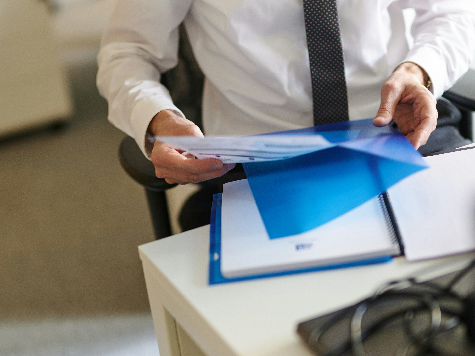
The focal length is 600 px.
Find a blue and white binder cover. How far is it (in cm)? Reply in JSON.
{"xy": [297, 250], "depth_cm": 74.3}
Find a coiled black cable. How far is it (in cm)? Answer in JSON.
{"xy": [414, 338], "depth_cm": 62.4}
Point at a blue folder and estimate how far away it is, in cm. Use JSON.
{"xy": [330, 175], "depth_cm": 81.3}
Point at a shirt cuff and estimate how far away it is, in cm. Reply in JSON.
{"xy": [146, 117], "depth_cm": 104.9}
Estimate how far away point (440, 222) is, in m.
0.759
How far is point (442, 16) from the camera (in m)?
1.213
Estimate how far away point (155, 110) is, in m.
1.042
